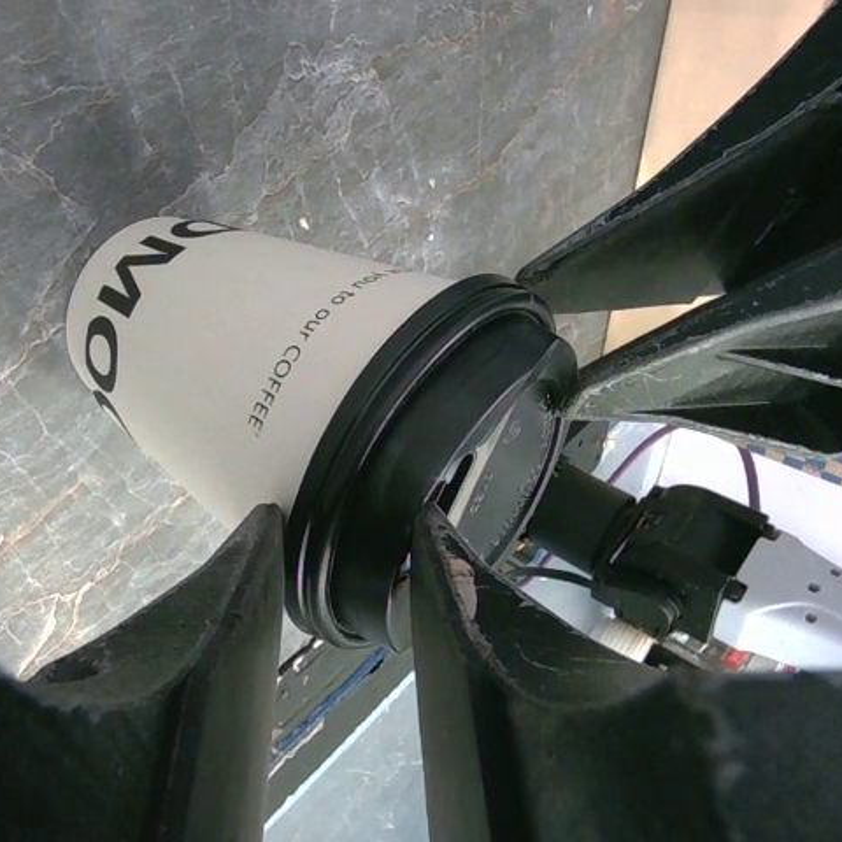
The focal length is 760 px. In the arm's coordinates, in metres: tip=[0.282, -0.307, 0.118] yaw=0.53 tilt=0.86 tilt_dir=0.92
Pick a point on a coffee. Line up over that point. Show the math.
Coffee: at (232, 360)
Where the gripper would land: (214, 438)
Offset right in the picture ≈ 0.005 m
Offset up in the picture ≈ 0.019 m
Picture right, in the arm's axes = (cos(yaw), sin(yaw)) = (cos(0.53), sin(0.53)) = (0.863, 0.506)
Picture up, in the arm's axes = (-sin(yaw), cos(yaw)) = (-0.506, 0.863)
Move = offset right × picture right + offset up × picture up = 0.005 × (0.863, 0.506) + 0.019 × (-0.506, 0.863) = (-0.005, 0.019) m
Target = tip + move = (0.282, -0.307) + (-0.005, 0.019) = (0.277, -0.288) m
Length of the move = √((-0.005)² + 0.019²) = 0.01965 m
Already lined up (within 0.02 m)? 0.01965 < 0.02, so yes
